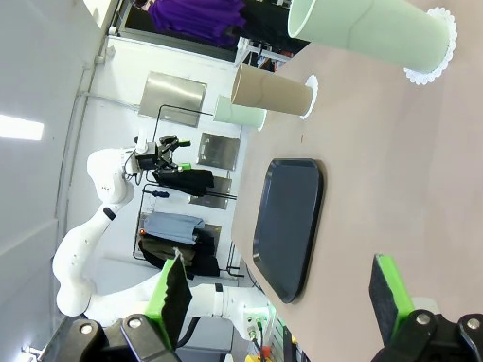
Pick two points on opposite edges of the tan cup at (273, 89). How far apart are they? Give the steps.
Actual size ≈ 7.1 cm
Endpoints: (268, 109), (277, 75)
Apparent size = √((277 − 268)² + (109 − 75)²) = 35 px
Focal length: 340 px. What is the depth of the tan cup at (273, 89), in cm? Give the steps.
Distance from the camera = focal length × actual size / apparent size = 340 × 7.1 / 35 = 69.0 cm
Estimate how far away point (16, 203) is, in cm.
270.9
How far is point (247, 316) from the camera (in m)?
1.037
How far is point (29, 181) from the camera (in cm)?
295.8
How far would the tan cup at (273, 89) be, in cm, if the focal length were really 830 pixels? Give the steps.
Distance from the camera = focal length × actual size / apparent size = 830 × 7.1 / 35 = 168.4 cm
